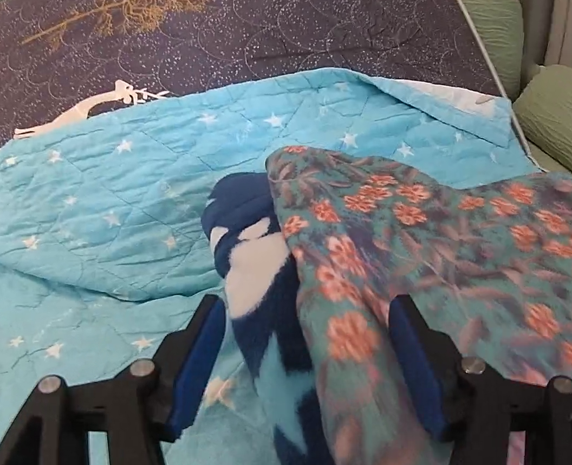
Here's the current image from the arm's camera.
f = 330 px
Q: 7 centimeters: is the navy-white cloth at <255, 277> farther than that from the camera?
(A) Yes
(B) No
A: A
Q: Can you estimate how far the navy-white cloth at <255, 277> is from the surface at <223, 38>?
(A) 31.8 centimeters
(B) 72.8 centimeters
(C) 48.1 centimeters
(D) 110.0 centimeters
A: C
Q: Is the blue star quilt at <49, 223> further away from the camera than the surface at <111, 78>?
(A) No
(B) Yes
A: A
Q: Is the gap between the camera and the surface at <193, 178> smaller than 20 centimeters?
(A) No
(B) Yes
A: A
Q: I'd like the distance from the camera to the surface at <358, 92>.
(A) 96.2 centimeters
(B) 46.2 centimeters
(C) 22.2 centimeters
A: B
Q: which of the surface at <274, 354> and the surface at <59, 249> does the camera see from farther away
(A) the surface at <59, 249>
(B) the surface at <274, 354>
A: A
